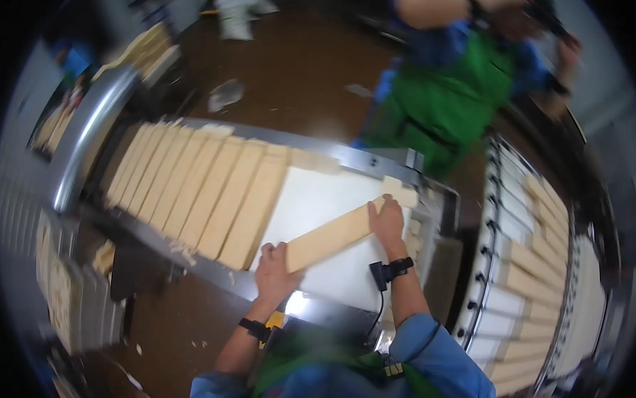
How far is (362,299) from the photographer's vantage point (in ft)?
1.760

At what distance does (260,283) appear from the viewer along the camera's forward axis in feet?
1.575

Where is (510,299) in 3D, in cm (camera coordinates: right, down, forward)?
(72.8, 37.3, 51.0)

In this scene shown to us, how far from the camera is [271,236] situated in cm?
59.6

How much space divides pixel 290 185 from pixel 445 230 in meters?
1.486

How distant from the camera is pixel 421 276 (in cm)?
102.6

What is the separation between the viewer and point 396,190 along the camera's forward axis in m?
0.616

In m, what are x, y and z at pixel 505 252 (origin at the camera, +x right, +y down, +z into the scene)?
(0.660, 0.181, 0.540)

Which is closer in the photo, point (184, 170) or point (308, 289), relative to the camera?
point (308, 289)

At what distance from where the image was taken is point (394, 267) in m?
0.449

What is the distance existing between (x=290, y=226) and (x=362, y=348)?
43.3 centimetres

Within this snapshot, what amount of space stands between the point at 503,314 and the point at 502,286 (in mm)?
130

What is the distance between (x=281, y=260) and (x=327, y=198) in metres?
0.216

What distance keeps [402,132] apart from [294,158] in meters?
0.379

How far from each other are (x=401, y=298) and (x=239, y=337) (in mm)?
360

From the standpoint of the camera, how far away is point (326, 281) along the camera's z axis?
0.561 metres

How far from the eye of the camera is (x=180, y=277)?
1.434 metres

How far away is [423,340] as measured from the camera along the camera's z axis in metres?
0.258

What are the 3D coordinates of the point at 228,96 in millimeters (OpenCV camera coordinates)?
(-819, -930, 1703)
